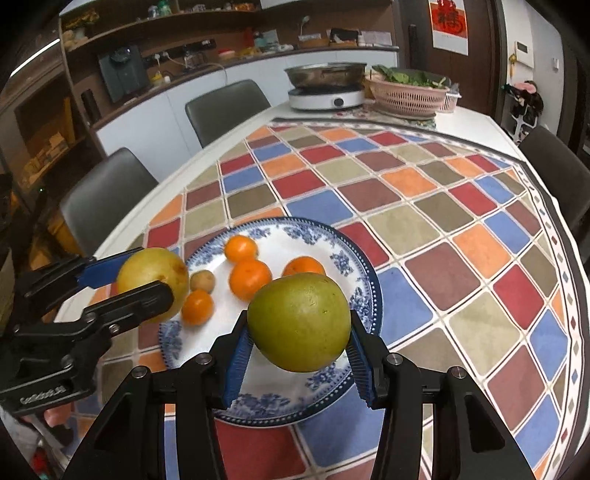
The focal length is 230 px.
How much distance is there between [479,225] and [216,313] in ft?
1.10

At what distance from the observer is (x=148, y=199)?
41.6 cm

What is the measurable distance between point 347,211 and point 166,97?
3.495ft

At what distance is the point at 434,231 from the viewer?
0.772 ft

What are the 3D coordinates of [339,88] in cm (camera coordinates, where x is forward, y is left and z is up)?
(51.8, -11.7, 47.6)

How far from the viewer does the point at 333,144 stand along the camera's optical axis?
0.41m

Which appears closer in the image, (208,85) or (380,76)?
(380,76)

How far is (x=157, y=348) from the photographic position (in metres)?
0.19

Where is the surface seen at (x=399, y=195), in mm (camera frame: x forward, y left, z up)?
(284, -139, 80)

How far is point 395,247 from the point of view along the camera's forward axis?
0.23 meters

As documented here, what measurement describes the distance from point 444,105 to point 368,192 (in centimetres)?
62.8

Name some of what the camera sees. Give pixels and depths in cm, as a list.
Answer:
- chequered tablecloth (424,229): 24.0 cm
- small brown fruit (202,281): 21.2 cm
- steel pan (326,76): 47.9 cm
- yellow pear (151,275): 11.1 cm
- green pear (299,321): 8.5 cm

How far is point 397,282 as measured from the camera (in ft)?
0.67

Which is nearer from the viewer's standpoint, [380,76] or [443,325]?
[443,325]

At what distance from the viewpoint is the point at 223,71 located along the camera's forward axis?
0.94 m

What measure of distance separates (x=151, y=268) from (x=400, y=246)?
9.05 inches

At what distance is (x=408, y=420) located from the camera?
0.144 ft

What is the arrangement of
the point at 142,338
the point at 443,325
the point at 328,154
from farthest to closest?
the point at 328,154, the point at 142,338, the point at 443,325
